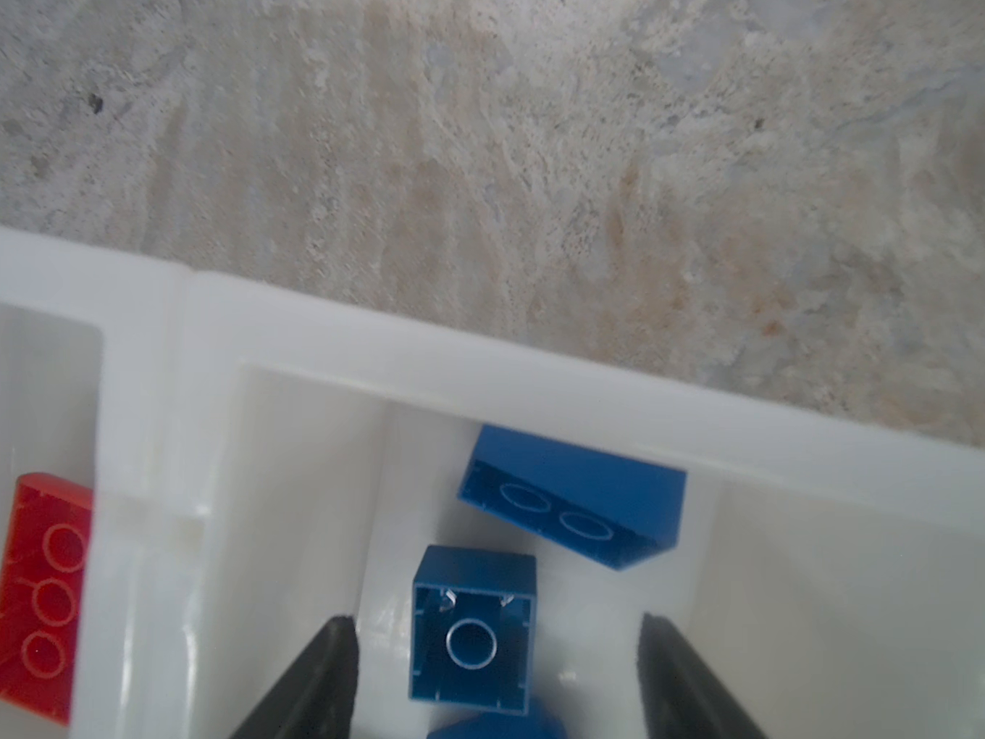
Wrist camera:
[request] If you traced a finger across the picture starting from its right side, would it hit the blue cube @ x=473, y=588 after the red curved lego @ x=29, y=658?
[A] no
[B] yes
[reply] [A]
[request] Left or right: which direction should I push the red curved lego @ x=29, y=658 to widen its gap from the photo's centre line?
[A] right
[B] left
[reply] [B]
